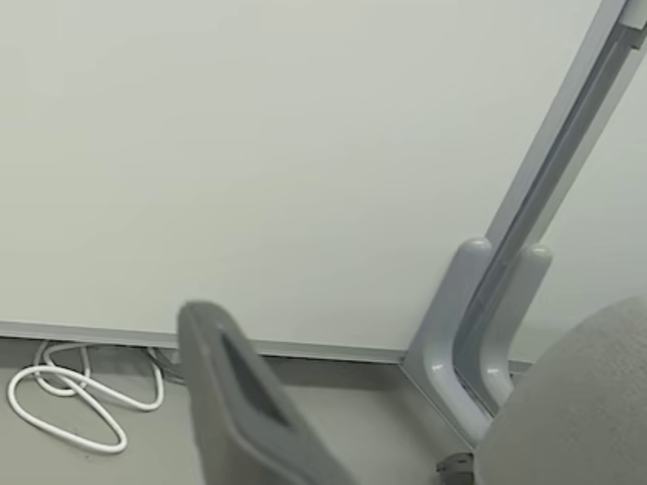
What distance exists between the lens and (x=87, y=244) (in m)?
0.759

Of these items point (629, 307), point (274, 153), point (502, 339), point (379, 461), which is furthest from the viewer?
point (502, 339)

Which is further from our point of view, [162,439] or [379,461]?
[379,461]

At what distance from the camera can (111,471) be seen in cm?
74.5

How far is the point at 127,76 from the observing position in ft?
2.263

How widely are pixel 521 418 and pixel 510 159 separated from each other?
0.302 meters

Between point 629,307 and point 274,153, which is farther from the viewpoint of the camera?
point 274,153

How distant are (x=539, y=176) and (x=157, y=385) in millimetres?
480

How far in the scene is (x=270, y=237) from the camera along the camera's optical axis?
84.2 cm

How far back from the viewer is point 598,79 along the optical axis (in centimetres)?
89.8

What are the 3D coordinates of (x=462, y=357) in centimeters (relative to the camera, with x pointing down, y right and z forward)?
(14.3, 16.3, 102.8)

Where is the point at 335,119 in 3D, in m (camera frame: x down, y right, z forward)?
(-0.122, 0.009, 0.799)

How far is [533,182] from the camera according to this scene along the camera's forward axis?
0.940 metres

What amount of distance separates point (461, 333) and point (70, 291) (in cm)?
49.5

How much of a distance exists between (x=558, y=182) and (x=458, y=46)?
0.219 meters

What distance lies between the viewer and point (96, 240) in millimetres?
762

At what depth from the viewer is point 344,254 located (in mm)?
893

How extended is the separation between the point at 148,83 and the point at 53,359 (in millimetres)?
363

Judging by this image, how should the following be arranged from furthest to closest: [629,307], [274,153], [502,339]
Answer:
1. [502,339]
2. [274,153]
3. [629,307]

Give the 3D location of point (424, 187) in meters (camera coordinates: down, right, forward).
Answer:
(-0.059, 0.101, 0.883)

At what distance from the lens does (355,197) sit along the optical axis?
858 mm

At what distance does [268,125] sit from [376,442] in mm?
410
